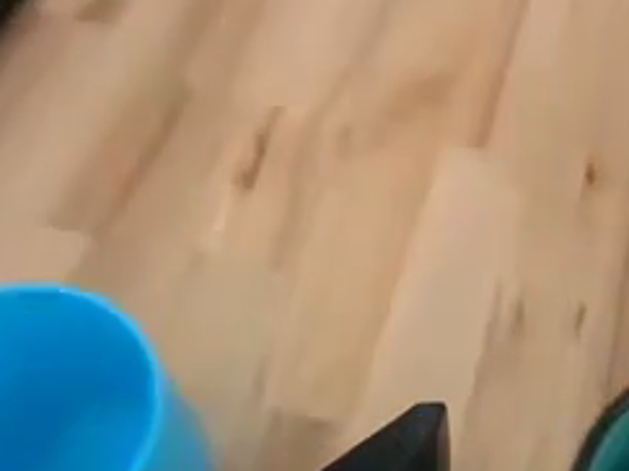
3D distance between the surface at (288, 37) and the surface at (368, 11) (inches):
1.8
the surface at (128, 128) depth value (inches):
17.0
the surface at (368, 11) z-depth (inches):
18.1
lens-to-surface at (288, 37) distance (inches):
17.9
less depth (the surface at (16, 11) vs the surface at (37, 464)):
surface at (37, 464)
